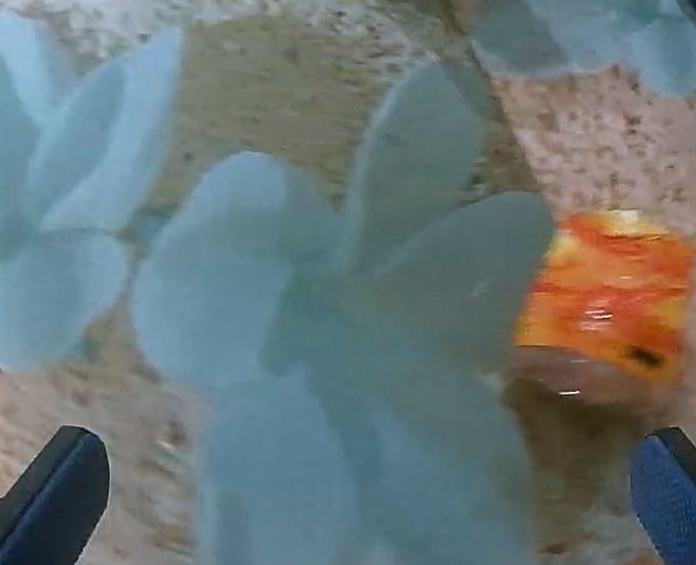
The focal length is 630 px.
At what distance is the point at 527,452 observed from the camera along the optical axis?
9.54 inches

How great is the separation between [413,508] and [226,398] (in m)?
0.083

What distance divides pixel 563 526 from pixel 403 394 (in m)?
0.093

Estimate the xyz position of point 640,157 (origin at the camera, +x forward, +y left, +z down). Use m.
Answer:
(0.271, -0.139, -0.059)

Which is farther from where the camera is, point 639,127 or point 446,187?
point 639,127

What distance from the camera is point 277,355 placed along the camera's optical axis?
0.755ft

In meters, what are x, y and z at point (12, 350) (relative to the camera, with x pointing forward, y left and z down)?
(0.212, 0.127, 0.027)

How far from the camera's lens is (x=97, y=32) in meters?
0.233

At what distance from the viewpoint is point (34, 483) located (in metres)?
0.089

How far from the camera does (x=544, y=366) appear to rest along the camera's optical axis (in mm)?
212

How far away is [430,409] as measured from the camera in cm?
23.8

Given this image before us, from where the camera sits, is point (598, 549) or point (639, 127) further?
point (639, 127)

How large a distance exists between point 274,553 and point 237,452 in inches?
1.64

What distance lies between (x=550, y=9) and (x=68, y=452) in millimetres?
281

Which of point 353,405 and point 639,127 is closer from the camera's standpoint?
point 353,405

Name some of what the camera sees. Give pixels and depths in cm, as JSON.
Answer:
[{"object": "orange cup", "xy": [605, 297], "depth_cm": 19.1}]

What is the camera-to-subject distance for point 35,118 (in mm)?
224

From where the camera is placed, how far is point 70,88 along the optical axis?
0.749 feet
